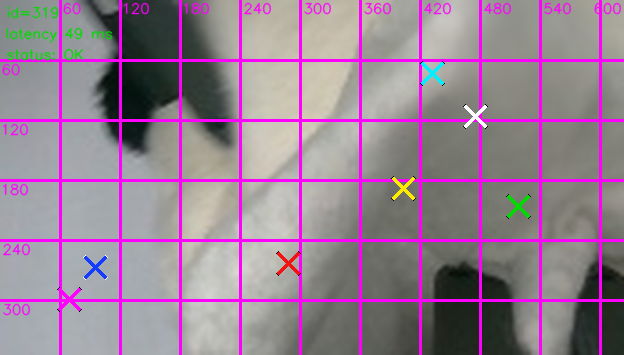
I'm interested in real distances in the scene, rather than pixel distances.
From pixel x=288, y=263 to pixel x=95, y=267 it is 22.1 cm.
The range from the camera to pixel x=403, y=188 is 8.8 cm.
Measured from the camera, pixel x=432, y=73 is 8.2 cm away.
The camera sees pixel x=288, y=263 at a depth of 8.4 cm.
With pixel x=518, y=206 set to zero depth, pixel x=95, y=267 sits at 20.0 cm.
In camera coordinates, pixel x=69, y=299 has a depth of 28.8 cm.
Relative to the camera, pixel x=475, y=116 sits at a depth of 8.4 cm.
